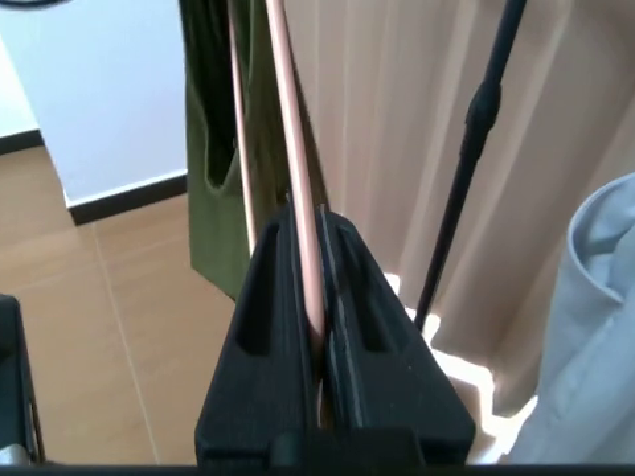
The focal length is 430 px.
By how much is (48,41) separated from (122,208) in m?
0.649

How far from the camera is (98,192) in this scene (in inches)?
62.77

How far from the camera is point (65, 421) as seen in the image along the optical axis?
1.059 metres

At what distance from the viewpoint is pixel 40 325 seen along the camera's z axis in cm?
127.3

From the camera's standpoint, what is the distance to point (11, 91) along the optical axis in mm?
1829

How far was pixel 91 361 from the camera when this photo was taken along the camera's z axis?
1.185 meters

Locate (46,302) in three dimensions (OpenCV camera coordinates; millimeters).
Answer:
(-897, 214, 1338)

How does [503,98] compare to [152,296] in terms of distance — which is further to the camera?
[152,296]

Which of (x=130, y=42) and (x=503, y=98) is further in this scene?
(x=130, y=42)

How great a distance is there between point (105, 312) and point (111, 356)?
17.5 cm

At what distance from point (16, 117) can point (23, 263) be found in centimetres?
87.2

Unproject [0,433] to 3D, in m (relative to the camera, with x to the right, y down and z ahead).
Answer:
(-0.277, 0.172, 0.347)

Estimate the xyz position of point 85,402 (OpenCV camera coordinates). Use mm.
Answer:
(-625, 445, 1095)

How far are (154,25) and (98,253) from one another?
811mm

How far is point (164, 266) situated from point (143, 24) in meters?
0.801

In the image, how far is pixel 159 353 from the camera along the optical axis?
1.203 m

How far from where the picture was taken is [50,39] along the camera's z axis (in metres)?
1.211

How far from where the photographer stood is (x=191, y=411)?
1083 millimetres

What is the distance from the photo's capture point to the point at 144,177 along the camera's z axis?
167.0 centimetres

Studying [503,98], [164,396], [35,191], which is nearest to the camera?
[503,98]

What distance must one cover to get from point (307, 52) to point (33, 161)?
1661 mm

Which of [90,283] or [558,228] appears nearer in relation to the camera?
[558,228]

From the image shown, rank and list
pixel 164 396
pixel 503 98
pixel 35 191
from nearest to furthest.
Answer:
pixel 503 98
pixel 164 396
pixel 35 191
